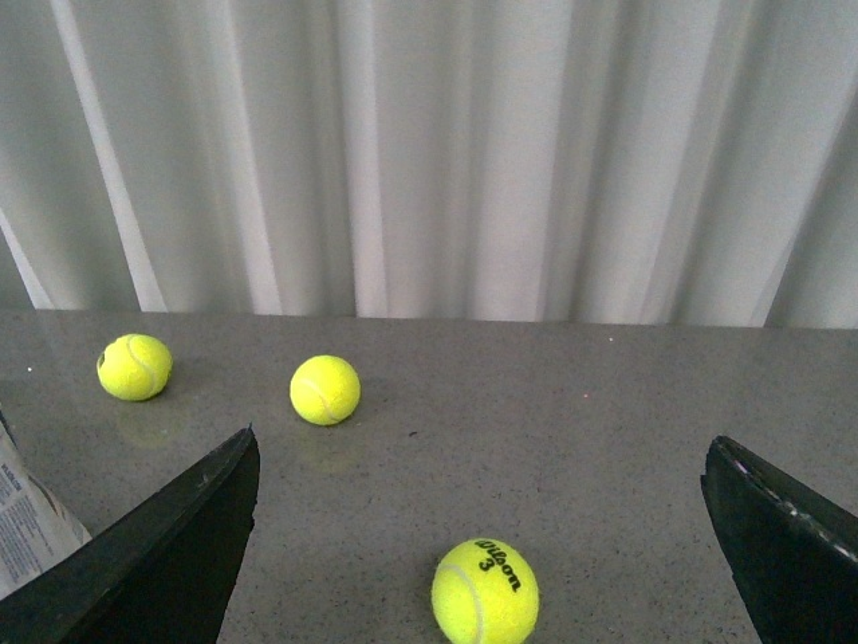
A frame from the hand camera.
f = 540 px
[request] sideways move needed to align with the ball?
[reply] 26 millimeters right
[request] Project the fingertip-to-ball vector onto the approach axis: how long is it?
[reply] 122 millimeters
